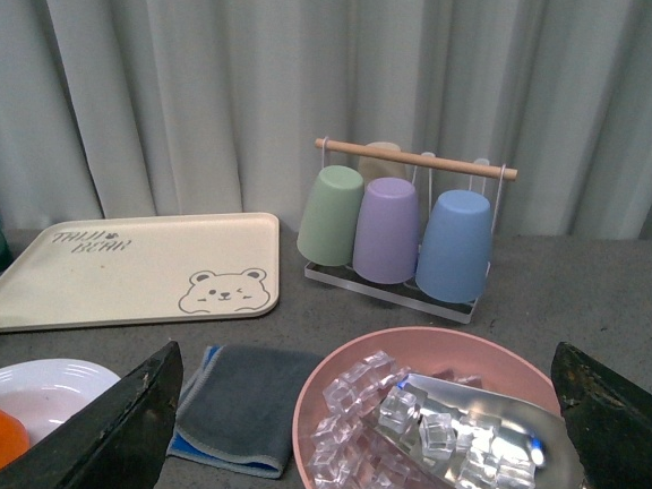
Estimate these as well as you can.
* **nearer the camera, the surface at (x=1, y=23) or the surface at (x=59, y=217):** The surface at (x=1, y=23)
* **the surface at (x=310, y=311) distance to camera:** 571 millimeters
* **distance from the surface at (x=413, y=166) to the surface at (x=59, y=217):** 597 millimeters
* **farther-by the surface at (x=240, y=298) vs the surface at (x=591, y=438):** 501 millimeters
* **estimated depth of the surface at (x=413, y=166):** 587 millimeters
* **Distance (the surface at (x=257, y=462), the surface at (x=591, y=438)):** 333 millimeters
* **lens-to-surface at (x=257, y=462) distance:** 367 millimeters
